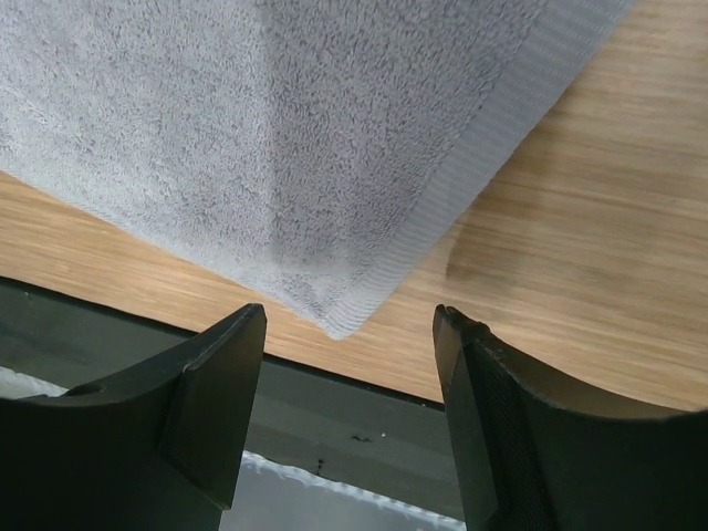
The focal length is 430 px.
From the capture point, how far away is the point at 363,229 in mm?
151

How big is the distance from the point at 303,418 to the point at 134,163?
0.523ft

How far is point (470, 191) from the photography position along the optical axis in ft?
0.427

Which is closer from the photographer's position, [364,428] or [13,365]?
[364,428]

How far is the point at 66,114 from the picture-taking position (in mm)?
158

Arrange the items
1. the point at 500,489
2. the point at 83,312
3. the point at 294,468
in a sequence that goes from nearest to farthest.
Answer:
the point at 500,489, the point at 83,312, the point at 294,468

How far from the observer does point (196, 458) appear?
89 millimetres

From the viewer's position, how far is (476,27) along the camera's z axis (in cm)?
10.3

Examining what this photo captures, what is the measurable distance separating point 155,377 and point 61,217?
0.516 feet

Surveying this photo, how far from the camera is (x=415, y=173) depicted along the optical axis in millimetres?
132

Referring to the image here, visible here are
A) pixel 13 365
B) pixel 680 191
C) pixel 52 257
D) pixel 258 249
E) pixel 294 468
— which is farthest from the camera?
pixel 13 365

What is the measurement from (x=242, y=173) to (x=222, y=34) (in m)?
0.044

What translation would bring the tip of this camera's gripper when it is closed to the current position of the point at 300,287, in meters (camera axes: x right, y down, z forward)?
(-0.020, -0.009, 0.030)

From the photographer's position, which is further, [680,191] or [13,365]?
[13,365]

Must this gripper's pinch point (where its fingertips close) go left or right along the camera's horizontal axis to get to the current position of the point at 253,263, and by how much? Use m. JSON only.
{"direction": "left", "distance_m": 0.039}

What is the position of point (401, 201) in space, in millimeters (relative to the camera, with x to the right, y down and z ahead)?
(15, -20, 139)

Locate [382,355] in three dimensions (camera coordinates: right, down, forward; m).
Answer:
(0.012, 0.040, 0.193)

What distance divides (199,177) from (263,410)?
15.1cm

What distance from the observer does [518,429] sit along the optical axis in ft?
0.253

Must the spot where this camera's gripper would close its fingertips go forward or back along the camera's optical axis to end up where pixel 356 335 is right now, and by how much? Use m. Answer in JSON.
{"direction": "forward", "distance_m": 0.040}

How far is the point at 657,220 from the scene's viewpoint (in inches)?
4.68

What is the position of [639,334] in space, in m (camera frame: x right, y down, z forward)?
(0.096, 0.023, 0.145)

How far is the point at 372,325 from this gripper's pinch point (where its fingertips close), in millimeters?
35

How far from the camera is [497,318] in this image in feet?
0.521

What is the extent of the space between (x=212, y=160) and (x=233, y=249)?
39 mm

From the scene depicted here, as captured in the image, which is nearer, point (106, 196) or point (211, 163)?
point (211, 163)
